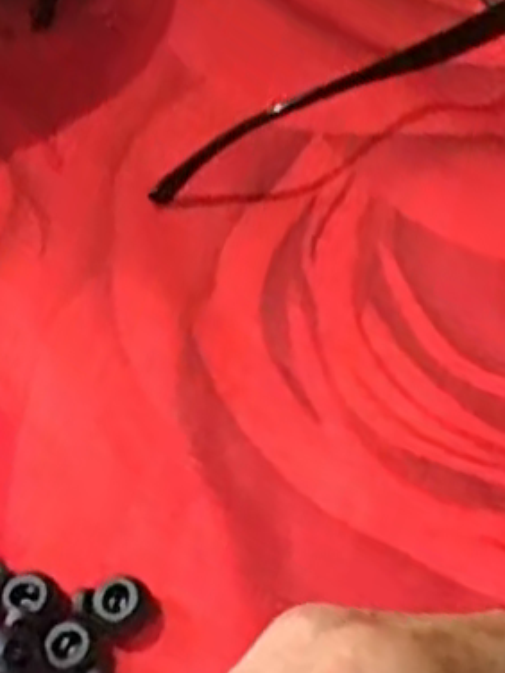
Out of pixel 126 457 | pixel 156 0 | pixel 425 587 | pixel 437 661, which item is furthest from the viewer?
pixel 156 0

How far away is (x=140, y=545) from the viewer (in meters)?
0.311

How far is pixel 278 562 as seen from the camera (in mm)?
303

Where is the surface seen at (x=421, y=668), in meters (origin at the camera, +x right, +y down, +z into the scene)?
(0.028, 0.055, 0.187)

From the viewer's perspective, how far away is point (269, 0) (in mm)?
411

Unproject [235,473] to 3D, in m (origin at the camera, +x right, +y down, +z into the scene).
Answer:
(-0.005, 0.038, 0.317)

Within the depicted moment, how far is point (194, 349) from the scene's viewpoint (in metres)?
0.338

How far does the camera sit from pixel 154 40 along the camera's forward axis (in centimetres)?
41.0

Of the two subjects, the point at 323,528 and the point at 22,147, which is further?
the point at 22,147

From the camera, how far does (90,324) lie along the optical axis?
34.7 centimetres

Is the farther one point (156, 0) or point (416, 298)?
point (156, 0)

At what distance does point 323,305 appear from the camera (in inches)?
13.41

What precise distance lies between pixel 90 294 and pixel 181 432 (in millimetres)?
56

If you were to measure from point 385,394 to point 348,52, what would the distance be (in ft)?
0.439

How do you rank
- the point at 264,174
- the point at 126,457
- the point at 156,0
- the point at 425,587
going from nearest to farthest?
the point at 425,587 → the point at 126,457 → the point at 264,174 → the point at 156,0

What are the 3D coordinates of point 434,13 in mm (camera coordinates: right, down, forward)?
(63, -111, 394)

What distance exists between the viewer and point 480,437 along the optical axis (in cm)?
31.2

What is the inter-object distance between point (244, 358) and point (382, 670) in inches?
6.26

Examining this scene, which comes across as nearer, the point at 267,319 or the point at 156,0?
the point at 267,319

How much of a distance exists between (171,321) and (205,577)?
8.1cm

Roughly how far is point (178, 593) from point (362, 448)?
63mm

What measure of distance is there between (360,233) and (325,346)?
0.040 meters

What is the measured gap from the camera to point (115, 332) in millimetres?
345
